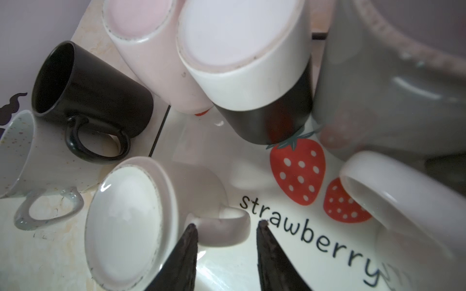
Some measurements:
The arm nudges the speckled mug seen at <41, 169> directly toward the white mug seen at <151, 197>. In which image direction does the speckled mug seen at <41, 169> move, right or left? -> right
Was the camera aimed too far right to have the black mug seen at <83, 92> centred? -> yes
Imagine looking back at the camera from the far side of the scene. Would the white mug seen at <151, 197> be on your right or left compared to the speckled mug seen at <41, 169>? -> left
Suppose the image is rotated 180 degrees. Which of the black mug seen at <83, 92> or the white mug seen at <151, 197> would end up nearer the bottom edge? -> the black mug
